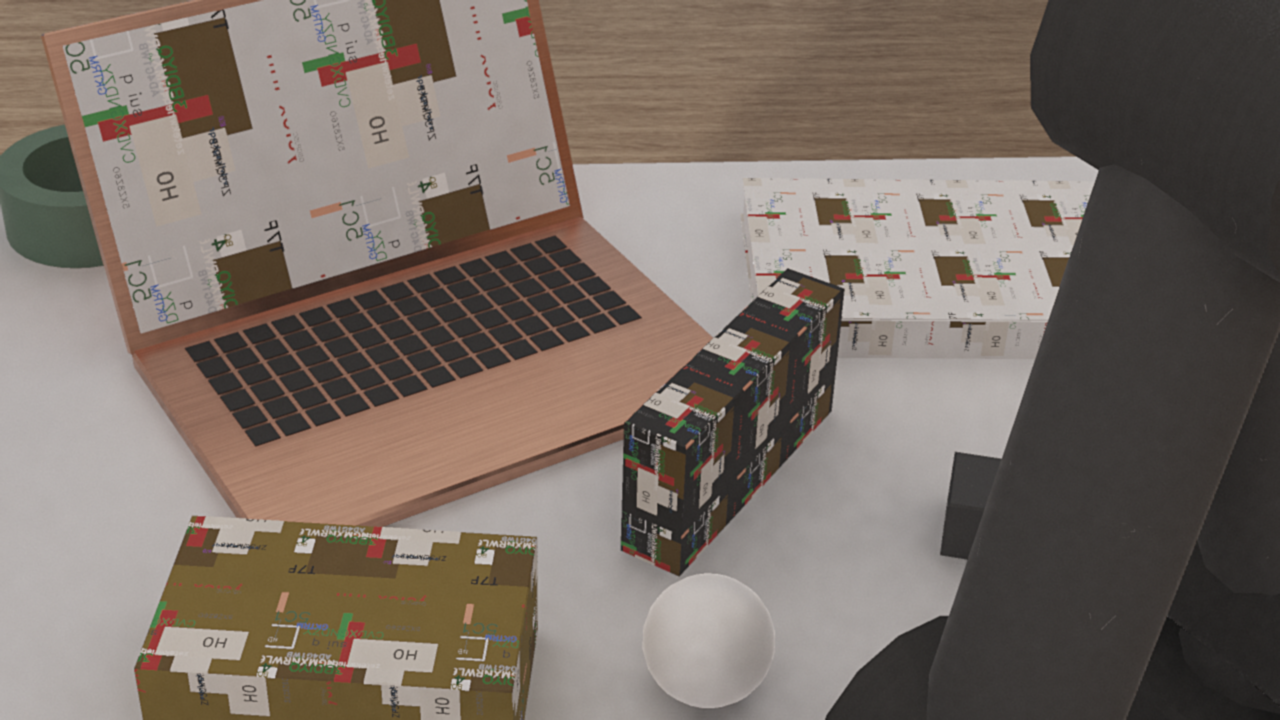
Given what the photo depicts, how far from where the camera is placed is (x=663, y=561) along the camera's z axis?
1.07 meters

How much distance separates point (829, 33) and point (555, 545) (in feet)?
8.07

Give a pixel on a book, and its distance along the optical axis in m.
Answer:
(921, 258), 1.280 m

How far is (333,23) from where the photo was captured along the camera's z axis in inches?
48.75

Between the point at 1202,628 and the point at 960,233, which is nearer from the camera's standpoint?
the point at 1202,628

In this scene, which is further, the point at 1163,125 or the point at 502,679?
the point at 502,679

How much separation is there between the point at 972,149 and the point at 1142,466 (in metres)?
2.42

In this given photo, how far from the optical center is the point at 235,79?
1212 mm

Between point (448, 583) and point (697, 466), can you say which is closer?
point (448, 583)

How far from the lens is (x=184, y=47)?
1.19 m

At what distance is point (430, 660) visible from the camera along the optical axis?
920 mm

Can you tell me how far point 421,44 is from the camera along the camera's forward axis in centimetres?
126.9

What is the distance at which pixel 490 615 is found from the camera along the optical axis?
0.94 metres

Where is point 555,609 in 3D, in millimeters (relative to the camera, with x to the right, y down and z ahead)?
(-45, 133, 1047)

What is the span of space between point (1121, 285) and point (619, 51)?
267.6 centimetres

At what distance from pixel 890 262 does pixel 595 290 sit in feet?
0.63

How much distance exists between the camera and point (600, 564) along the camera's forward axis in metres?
1.08

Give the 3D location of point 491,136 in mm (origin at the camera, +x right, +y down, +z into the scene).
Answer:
(-99, -149, 1302)
